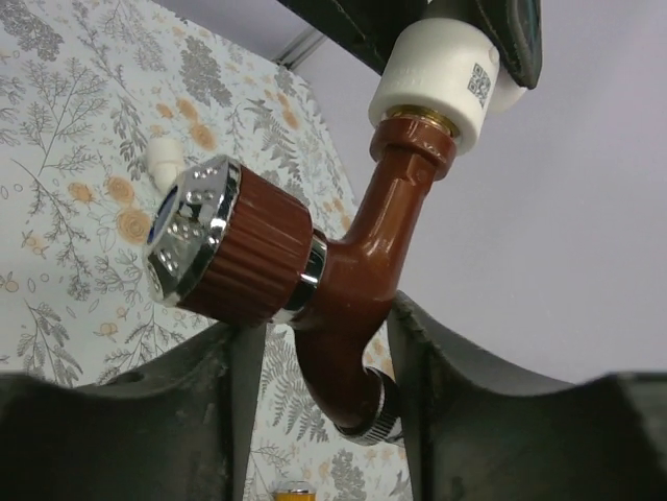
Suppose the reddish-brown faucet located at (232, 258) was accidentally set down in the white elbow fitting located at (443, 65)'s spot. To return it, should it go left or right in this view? left
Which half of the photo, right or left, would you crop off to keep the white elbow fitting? left
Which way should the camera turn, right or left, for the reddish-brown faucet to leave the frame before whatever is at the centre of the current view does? right
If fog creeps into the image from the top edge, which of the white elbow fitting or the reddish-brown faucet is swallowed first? the white elbow fitting
